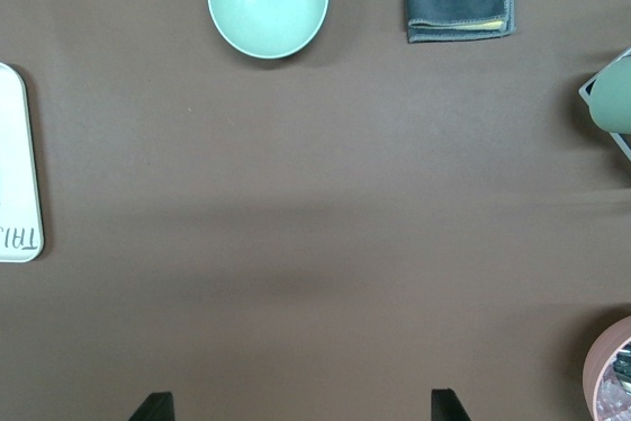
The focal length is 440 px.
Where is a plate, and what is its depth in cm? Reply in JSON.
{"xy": [7, 231], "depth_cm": 60.7}
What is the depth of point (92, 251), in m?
0.61
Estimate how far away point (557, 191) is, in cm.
54.5
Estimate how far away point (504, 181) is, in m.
0.55
